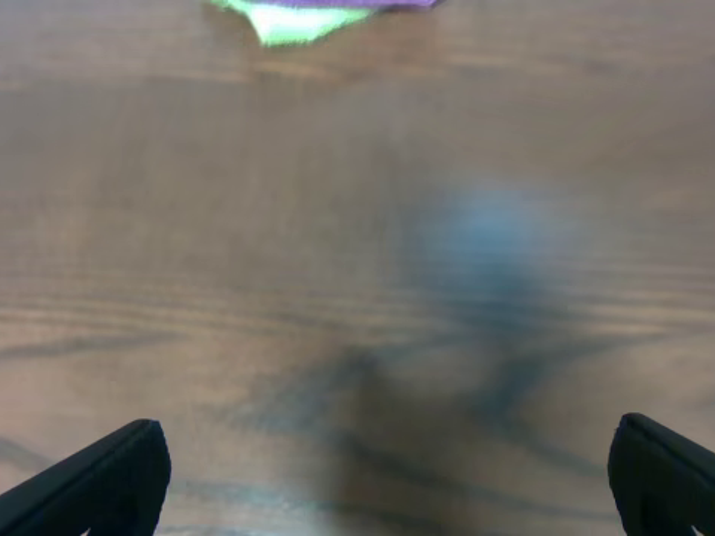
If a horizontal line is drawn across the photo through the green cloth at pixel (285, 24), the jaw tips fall below it.
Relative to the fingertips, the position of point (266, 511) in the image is lower.
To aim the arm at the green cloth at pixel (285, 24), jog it 6.5 cm to the left and 7.7 cm up.
